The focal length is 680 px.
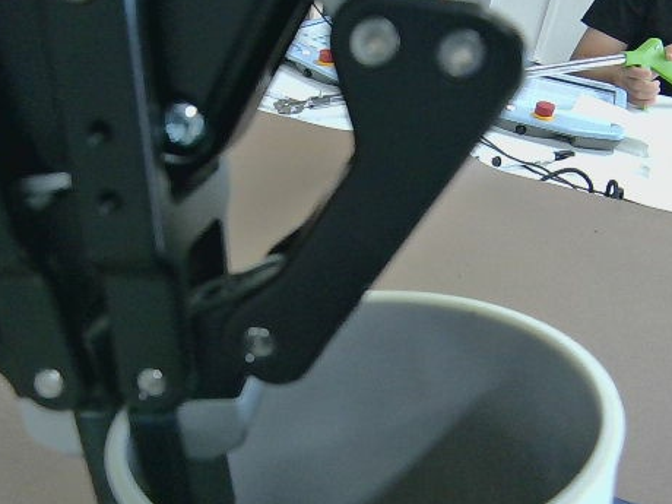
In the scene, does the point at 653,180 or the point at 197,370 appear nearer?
the point at 197,370

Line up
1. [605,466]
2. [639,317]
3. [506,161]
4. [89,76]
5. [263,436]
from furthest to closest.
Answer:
[506,161], [639,317], [263,436], [605,466], [89,76]

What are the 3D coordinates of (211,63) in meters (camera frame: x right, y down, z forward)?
(-0.016, -0.025, 0.089)

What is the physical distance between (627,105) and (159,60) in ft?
4.16

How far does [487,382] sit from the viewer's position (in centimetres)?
15.3

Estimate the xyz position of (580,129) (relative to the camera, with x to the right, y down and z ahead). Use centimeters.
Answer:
(37.1, -18.6, 104.2)

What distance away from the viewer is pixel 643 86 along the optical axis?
118.8 cm

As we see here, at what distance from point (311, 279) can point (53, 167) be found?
4.1cm

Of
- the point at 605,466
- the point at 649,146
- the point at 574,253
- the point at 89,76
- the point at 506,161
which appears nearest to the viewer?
the point at 89,76

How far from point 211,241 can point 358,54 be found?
4.3 cm

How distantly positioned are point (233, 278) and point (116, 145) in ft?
0.10

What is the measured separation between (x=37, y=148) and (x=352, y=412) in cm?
10.0

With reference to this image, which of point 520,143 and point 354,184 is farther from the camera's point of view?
point 520,143

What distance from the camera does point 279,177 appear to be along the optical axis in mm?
675

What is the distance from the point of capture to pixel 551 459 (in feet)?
0.46

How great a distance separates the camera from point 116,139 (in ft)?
0.29

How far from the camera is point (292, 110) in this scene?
1.01 metres

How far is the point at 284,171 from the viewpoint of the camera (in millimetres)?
687

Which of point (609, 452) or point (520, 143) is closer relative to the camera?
point (609, 452)

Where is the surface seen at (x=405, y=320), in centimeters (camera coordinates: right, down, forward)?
(1.6, 1.6, 15.9)

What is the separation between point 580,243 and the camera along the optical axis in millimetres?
644

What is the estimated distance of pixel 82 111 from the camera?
8.5cm

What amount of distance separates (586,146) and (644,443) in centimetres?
68.9
